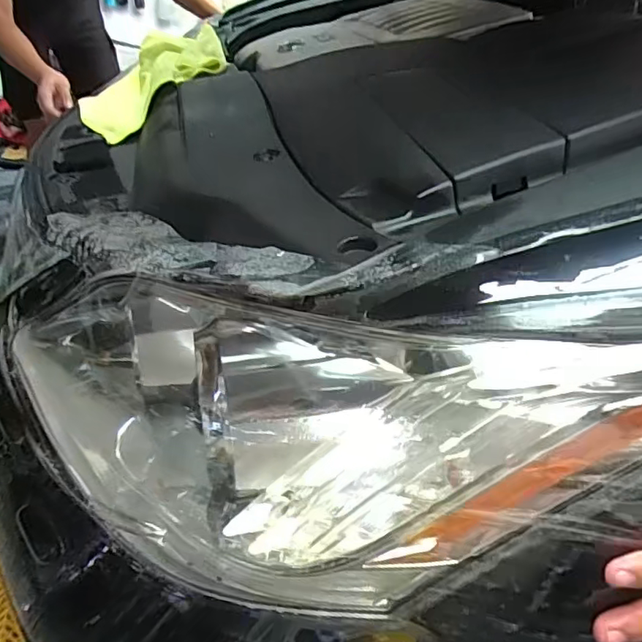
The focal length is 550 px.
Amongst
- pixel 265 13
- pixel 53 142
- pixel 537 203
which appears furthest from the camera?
pixel 265 13

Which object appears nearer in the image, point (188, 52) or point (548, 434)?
point (548, 434)

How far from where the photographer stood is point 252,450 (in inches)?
13.48

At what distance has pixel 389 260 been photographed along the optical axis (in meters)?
0.335

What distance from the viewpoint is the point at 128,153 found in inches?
31.43

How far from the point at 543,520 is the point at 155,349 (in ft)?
1.060

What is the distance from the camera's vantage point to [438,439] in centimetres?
30.3

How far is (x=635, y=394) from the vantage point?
27.8cm

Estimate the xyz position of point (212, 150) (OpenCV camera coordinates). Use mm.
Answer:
(-120, -188, 607)

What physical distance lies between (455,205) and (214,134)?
0.333m

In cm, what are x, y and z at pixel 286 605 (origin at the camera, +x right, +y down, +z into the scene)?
(-2.0, 16.5, 31.8)

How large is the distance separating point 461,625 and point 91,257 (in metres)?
0.442

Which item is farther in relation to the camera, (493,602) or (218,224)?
(218,224)

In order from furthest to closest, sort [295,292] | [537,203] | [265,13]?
[265,13]
[537,203]
[295,292]

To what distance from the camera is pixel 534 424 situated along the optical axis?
29.3 cm

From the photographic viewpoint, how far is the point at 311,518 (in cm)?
32.8

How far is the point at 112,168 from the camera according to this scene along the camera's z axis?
765 millimetres

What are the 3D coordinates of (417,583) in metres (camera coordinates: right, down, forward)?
(0.054, 0.145, 0.304)

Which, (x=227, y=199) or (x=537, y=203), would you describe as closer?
(x=537, y=203)

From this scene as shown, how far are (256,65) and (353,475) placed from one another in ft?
3.078

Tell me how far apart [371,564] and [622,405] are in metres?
0.158

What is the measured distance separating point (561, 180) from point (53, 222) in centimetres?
52.1

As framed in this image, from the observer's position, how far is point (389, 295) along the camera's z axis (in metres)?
0.318
